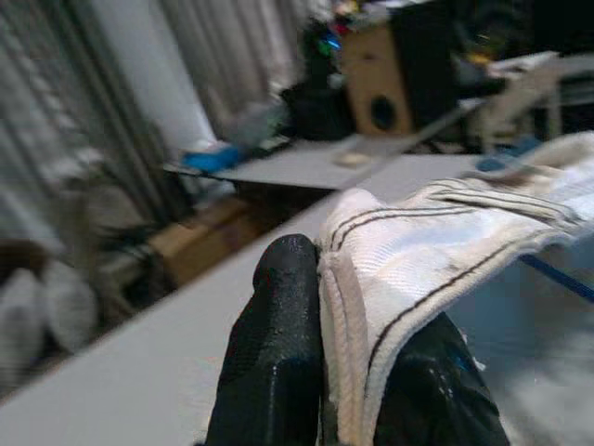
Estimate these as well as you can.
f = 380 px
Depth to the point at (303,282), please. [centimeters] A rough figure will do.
about 7 centimeters
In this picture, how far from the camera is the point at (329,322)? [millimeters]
about 63 millimeters
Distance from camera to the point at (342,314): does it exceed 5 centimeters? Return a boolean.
true
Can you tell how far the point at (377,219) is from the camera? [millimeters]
about 90 millimeters
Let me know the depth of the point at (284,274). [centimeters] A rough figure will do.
about 7 centimeters
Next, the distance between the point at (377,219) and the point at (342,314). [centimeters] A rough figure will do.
about 3 centimeters
